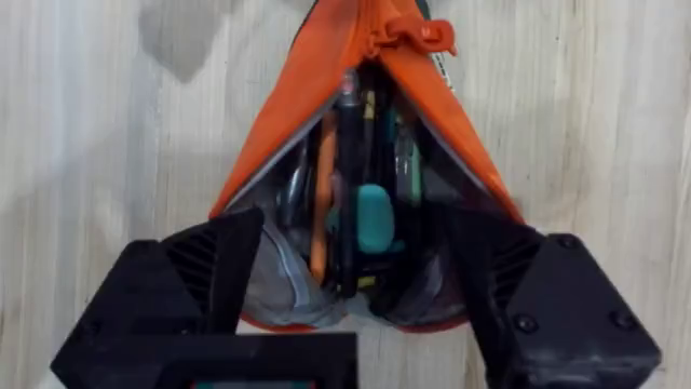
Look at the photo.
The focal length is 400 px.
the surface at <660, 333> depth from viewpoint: 27.5 centimetres
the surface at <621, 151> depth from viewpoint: 27.3 centimetres
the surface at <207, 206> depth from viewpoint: 28.0 centimetres
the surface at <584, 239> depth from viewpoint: 27.5 centimetres
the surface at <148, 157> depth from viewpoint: 28.1 centimetres
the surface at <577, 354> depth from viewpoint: 9.8 centimetres
